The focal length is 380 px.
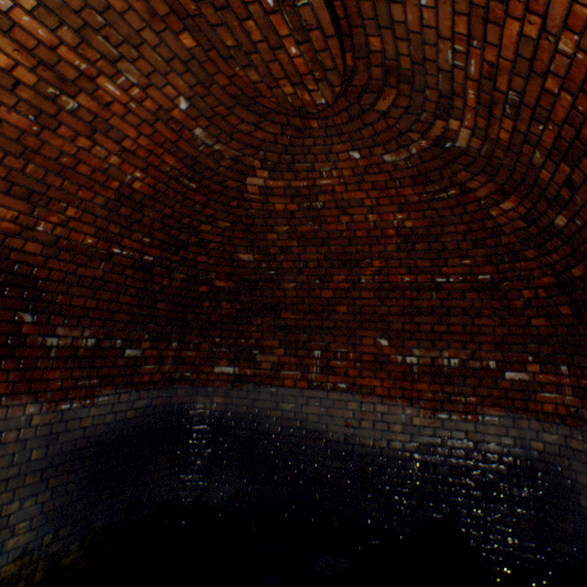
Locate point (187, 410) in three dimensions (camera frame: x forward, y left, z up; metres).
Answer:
(5.03, 1.31, -1.45)

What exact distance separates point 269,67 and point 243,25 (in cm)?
37

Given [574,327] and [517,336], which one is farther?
[517,336]

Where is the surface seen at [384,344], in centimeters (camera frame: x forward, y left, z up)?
(439, -107, -58)

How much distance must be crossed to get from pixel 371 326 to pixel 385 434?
3.92 ft

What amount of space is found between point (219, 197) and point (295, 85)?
5.70ft

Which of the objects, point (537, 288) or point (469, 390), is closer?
point (537, 288)

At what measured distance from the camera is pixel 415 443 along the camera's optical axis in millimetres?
4175

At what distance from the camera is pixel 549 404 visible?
359cm

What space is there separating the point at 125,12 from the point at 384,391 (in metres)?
4.07

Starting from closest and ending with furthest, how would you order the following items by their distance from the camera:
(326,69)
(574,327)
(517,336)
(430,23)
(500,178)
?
(430,23) → (326,69) → (500,178) → (574,327) → (517,336)

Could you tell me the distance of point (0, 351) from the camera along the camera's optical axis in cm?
316

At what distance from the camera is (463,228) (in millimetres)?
3676

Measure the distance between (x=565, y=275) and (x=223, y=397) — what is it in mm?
4093

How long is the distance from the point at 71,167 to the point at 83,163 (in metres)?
0.09

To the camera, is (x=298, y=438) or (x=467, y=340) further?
(x=298, y=438)

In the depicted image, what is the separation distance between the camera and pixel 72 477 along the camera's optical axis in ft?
12.6

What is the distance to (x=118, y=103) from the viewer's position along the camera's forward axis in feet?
9.12

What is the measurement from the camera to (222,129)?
10.9 feet

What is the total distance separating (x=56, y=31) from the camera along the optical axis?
87.7 inches

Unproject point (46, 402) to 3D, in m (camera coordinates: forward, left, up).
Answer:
(3.55, 2.10, -0.92)

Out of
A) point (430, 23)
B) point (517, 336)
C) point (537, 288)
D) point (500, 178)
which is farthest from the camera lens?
point (517, 336)

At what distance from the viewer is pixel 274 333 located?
494 cm
